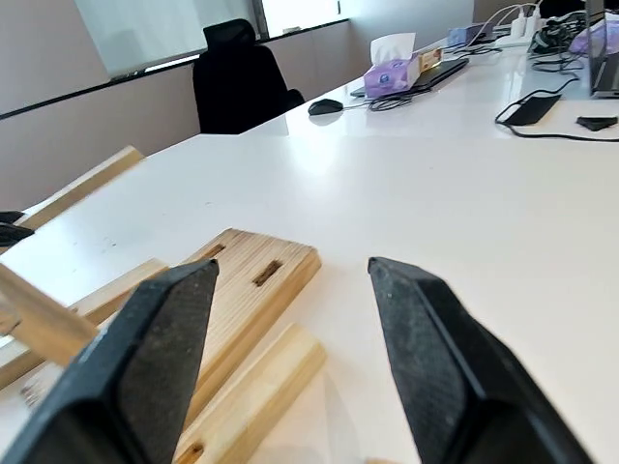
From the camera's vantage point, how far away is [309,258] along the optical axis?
279 millimetres

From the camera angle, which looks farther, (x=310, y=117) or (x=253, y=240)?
(x=310, y=117)

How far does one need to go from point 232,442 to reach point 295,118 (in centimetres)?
85.8

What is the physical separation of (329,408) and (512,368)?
0.151 meters

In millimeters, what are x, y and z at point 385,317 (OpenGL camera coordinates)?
(26, -21, -92)

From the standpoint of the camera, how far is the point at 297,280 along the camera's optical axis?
0.268 meters

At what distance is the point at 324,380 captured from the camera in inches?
7.78

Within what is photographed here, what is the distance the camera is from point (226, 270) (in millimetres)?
284

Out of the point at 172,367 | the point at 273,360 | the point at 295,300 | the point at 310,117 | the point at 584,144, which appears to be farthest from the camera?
the point at 310,117

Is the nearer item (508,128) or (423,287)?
(423,287)

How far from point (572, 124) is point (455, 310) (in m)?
0.543

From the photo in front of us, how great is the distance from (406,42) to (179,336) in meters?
0.921

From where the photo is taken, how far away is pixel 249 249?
0.998 ft

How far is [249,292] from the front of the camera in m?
0.251

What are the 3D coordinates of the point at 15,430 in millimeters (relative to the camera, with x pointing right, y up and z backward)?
(-221, -140, -218)

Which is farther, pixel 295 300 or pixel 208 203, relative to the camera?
pixel 208 203

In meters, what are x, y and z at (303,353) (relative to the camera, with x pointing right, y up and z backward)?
(0.000, -0.069, -0.195)

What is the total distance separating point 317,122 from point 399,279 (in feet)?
2.536

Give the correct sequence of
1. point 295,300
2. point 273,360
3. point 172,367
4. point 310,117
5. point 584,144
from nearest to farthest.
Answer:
point 172,367 → point 273,360 → point 295,300 → point 584,144 → point 310,117

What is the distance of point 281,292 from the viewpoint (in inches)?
10.00

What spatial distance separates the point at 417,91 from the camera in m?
0.766

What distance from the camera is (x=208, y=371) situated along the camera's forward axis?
0.200 metres

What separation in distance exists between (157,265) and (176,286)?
0.966 ft
